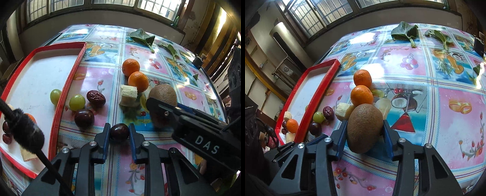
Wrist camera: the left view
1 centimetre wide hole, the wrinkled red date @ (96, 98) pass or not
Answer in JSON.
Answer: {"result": false}
